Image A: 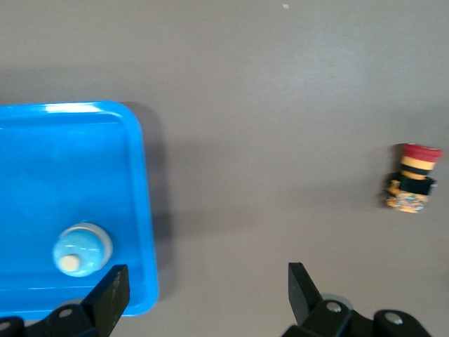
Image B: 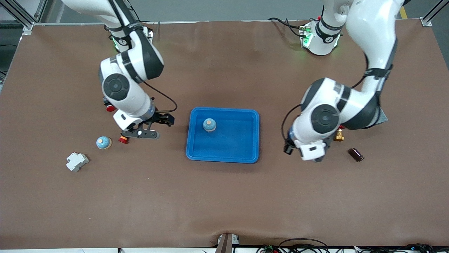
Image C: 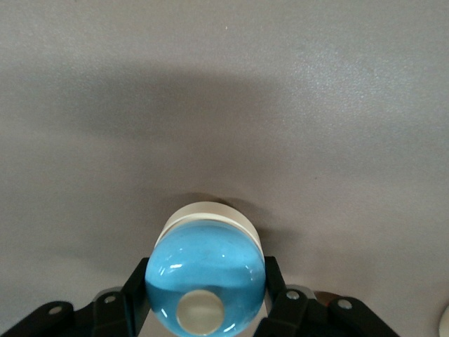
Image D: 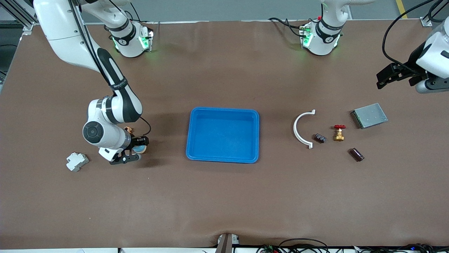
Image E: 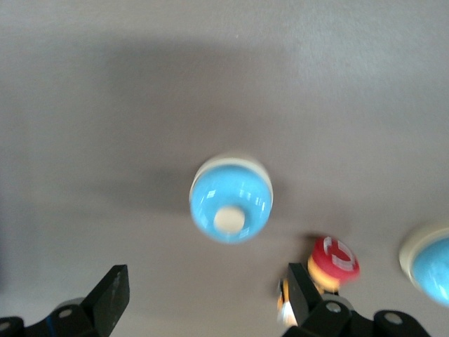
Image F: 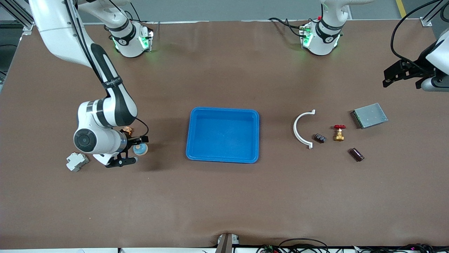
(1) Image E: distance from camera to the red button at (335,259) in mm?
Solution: The depth is 205 mm.
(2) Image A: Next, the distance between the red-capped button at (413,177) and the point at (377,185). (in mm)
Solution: Approximately 39 mm.
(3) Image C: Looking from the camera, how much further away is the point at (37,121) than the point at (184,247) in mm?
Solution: The point at (37,121) is farther by 34 mm.
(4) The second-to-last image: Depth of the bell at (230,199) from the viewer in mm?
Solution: Somewhere near 178 mm.
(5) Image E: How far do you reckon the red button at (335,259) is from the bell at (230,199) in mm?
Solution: Estimated: 97 mm.
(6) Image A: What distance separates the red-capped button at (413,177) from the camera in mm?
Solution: It's about 306 mm away.
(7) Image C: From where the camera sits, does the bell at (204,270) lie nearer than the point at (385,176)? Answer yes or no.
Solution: yes
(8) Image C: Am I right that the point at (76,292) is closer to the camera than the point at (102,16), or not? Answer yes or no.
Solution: no
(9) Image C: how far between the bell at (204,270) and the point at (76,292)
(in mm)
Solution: Straight line: 122 mm.
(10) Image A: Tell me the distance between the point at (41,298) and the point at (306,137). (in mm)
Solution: approx 400 mm
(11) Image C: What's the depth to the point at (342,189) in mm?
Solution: The point at (342,189) sits about 152 mm away.
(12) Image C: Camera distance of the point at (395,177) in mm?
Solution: 148 mm from the camera.
